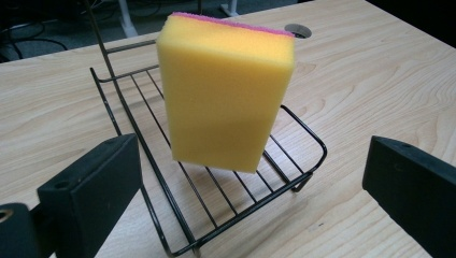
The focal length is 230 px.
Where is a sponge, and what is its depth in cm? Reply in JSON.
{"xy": [227, 60], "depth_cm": 11.4}
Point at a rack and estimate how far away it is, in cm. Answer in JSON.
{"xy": [130, 89], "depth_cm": 28.7}
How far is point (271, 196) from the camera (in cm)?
17.1
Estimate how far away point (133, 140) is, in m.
0.085
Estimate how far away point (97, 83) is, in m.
0.208
